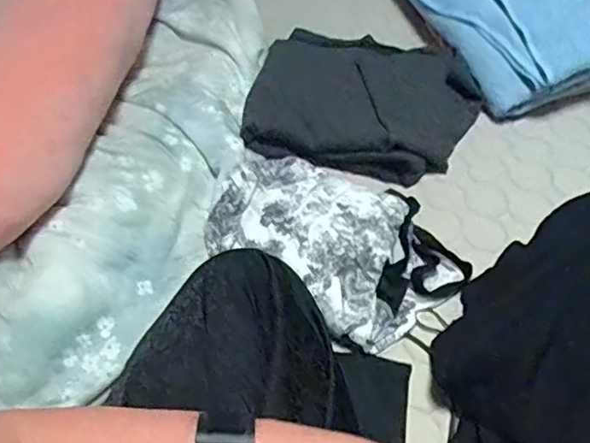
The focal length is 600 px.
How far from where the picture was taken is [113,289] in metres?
0.654

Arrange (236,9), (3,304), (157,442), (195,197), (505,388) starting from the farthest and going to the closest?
(236,9) → (195,197) → (3,304) → (505,388) → (157,442)

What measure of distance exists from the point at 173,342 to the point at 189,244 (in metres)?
0.202

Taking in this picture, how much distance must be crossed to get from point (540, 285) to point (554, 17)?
0.408 meters

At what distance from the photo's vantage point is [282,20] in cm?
107.5

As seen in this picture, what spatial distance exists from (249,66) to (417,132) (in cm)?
25.6

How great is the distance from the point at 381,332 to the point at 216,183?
27.0 cm

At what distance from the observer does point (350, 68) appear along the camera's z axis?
32.21 inches

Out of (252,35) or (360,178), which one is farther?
(252,35)

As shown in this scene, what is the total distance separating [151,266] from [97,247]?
63mm

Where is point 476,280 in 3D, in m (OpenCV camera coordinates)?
(0.195, 0.063, 0.648)

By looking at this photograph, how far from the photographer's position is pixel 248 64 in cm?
84.2

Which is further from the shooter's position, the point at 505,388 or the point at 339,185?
the point at 339,185

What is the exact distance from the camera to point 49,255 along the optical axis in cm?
64.6

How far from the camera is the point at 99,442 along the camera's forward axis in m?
0.356

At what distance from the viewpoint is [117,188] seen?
706mm

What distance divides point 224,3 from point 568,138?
0.537 m

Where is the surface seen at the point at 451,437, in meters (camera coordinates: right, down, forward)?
(0.147, 0.202, 0.565)

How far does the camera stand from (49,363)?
594mm

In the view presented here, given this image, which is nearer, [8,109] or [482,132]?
[8,109]

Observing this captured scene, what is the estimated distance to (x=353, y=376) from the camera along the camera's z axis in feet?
1.988

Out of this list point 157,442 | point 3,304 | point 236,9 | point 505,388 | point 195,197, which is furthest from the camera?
point 236,9

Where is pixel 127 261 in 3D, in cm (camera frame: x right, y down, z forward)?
(-18.9, 4.5, 67.6)
